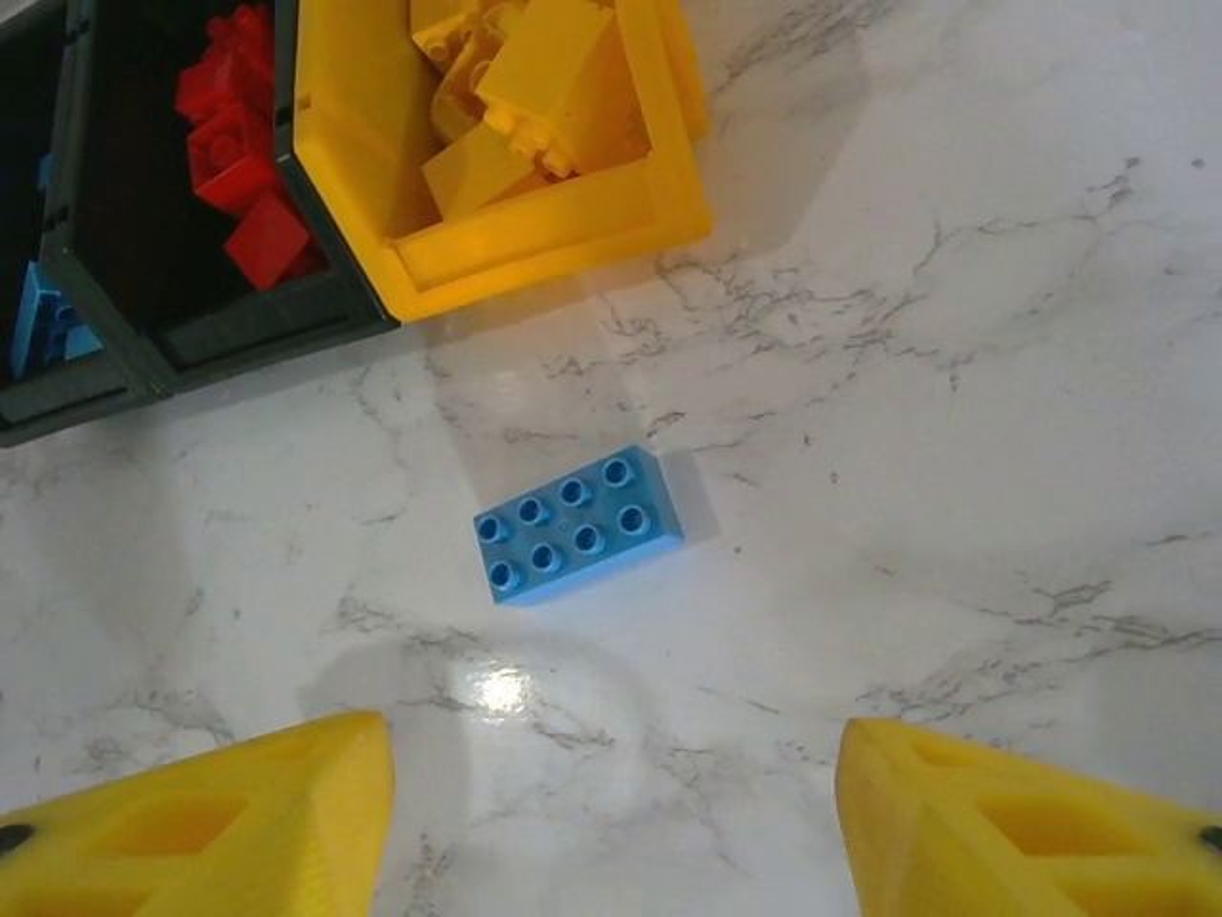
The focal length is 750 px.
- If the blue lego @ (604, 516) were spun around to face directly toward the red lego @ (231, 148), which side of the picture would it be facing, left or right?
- Left.
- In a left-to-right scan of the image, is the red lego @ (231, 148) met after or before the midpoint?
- Before.
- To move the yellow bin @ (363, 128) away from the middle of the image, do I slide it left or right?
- Left.
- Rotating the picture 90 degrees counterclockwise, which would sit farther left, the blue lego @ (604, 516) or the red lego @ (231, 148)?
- The red lego.
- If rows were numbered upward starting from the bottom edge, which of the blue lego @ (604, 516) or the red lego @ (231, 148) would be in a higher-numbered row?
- The red lego.
